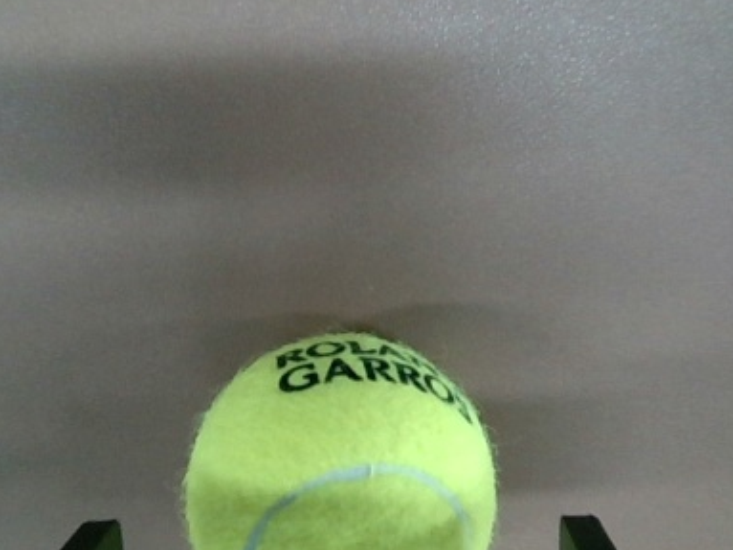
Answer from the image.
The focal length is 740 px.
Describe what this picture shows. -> A bright yellow-green tennis ball with black lettering sits on a plain grey surface, with two dark gripper tips at the bottom edge.
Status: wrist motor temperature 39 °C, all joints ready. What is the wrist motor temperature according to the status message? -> 39 °C
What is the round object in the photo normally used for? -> Playing tennis
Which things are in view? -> A tennis ball, a grey surface and two dark gripper tips.
Which is the far one, pixel (487, 16) or pixel (146, 447)? -> Pixel (146, 447)
Of the two, pixel (492, 181) and the yellow tennis ball seen at (343, 495), which is closest to the camera? -> The yellow tennis ball seen at (343, 495)
I need the depth offset of pixel (406, 328) relative to pixel (322, 445), please. (in centimetres) A rough figure will do. -> Approx. 5 centimetres
